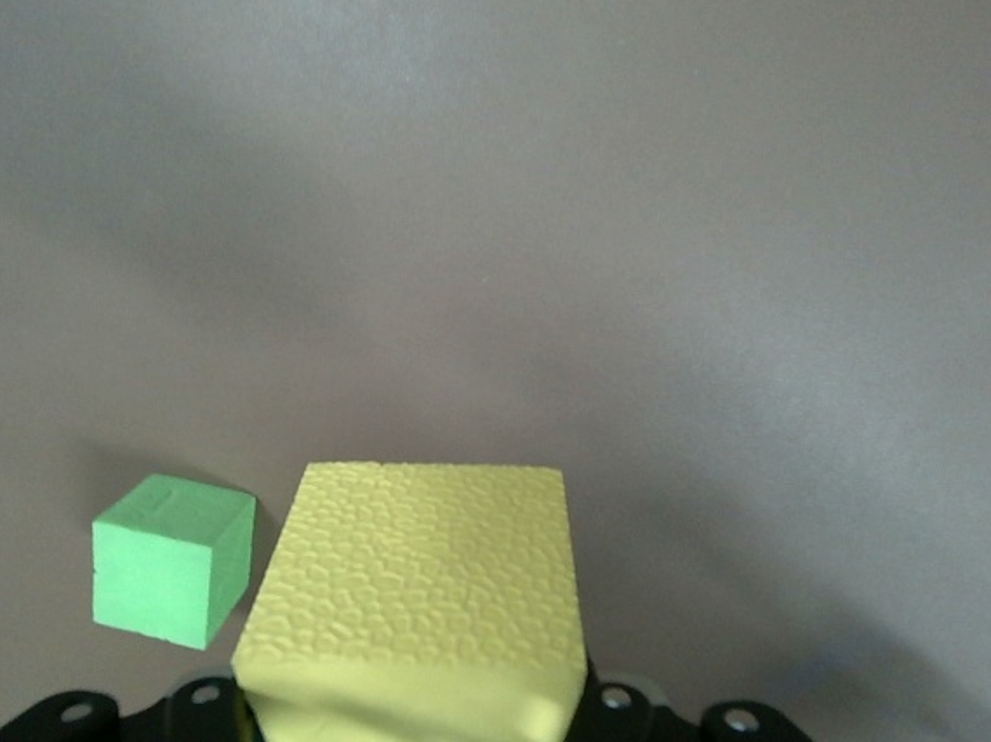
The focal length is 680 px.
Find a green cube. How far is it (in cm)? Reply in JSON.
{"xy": [171, 560], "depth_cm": 32.6}
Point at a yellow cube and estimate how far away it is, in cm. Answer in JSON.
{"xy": [414, 569], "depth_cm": 13.0}
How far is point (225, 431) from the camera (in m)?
0.368
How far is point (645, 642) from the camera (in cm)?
40.2
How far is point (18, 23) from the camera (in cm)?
30.8
